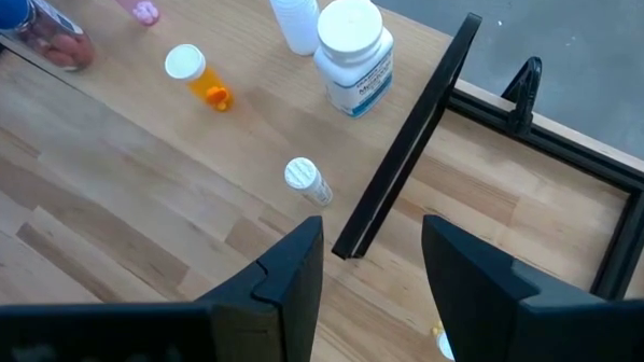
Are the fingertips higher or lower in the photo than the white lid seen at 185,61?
lower
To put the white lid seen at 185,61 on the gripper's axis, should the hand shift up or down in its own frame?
up
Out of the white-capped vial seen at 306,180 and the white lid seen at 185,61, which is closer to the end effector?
closer: the white-capped vial
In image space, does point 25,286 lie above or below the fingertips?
below
